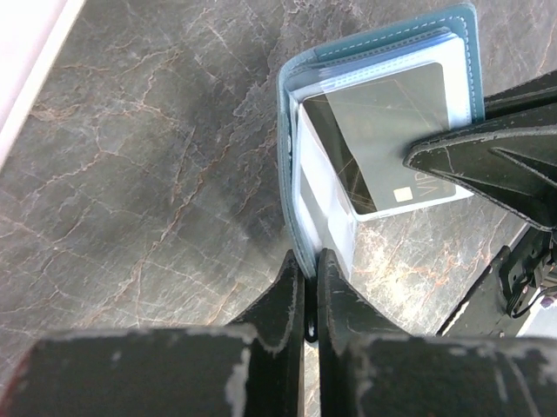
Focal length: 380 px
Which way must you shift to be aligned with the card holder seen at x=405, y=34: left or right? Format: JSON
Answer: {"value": "right"}
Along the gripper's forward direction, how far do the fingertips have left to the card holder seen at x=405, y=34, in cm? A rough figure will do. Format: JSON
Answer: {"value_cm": 5}
